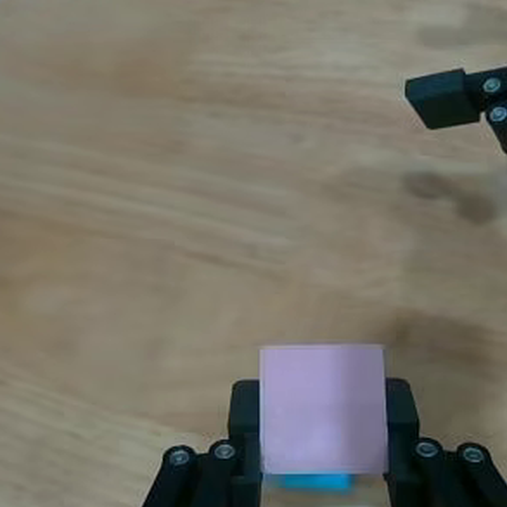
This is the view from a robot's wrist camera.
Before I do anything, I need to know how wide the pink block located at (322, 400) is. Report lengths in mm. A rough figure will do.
~29 millimetres
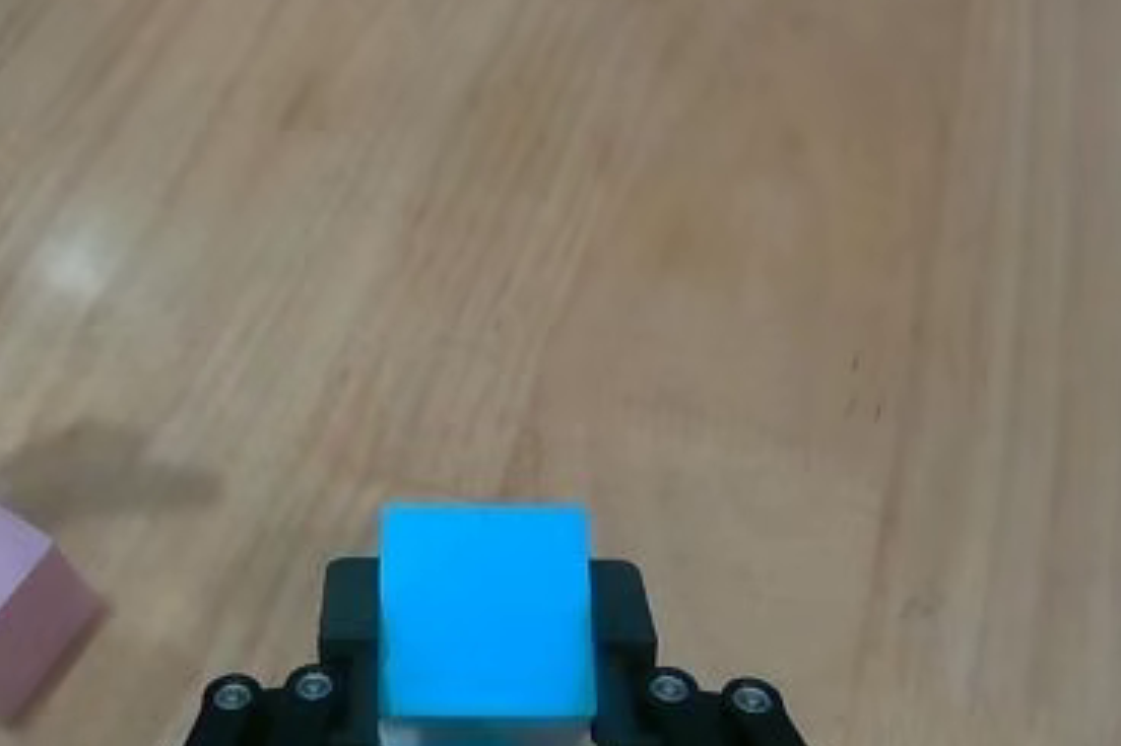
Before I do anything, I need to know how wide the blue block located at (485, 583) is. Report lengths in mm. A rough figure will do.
~26 millimetres
